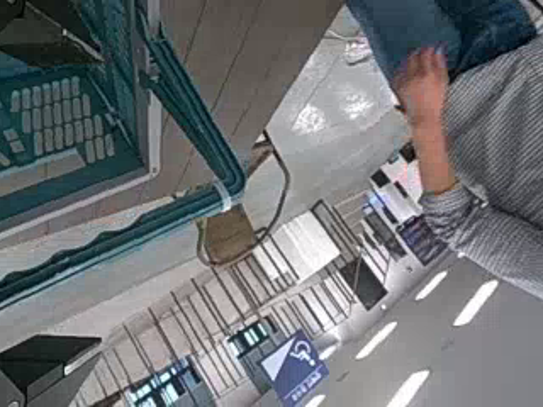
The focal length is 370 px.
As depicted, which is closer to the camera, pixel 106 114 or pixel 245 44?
pixel 106 114

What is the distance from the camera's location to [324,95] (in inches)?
112.73

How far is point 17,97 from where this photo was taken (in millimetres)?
365

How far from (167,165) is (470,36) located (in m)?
0.717

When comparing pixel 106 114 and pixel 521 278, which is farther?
pixel 521 278

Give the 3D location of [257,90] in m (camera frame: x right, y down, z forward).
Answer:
(-0.026, -0.204, 0.666)

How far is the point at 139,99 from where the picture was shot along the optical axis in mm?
287

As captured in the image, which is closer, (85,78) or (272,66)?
(85,78)

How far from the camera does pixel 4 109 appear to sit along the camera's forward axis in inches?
14.13

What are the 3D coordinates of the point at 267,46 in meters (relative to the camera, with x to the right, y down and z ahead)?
(-0.006, -0.248, 0.582)

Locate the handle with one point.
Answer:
(199, 119)

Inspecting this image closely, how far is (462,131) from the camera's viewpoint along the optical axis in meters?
0.788

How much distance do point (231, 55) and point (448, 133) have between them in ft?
1.726

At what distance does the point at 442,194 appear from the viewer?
737 millimetres

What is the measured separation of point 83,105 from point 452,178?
66.2cm

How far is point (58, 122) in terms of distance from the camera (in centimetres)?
37.1

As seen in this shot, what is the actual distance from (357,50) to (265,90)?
2126 millimetres

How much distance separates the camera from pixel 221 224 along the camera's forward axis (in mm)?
1911
